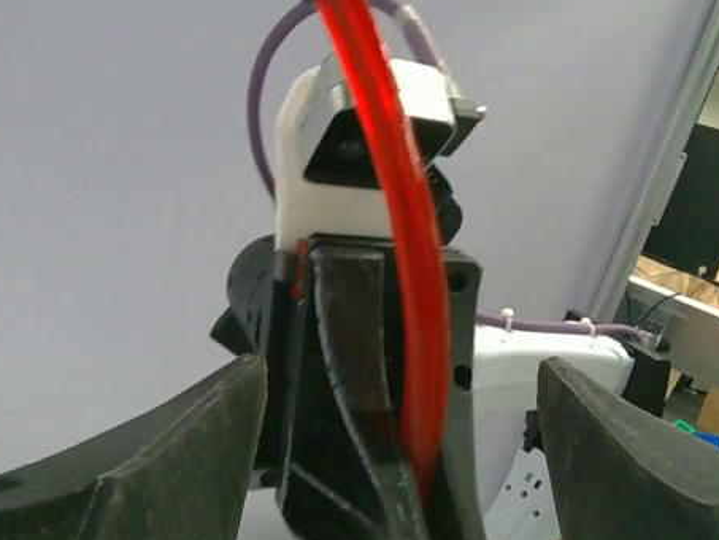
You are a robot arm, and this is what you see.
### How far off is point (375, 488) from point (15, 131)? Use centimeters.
57.3 centimeters

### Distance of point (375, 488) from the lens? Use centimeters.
17.8 centimeters

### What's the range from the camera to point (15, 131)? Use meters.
0.607 meters

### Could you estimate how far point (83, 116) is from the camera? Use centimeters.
61.2 centimeters

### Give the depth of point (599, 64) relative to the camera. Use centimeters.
67.9 centimeters

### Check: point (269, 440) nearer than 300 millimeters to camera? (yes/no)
Yes

